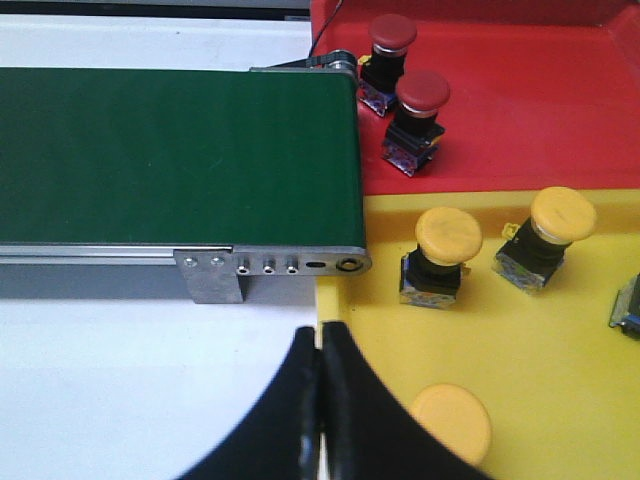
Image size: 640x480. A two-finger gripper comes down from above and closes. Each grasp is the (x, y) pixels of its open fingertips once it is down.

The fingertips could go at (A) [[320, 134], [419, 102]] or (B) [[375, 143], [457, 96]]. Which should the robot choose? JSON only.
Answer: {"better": "B", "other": "finger_hits_object"}

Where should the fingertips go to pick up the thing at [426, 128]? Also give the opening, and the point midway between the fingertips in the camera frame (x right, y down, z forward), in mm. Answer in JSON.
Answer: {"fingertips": [[377, 110], [456, 127]], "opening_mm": 60, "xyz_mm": [75, -82, 371]}

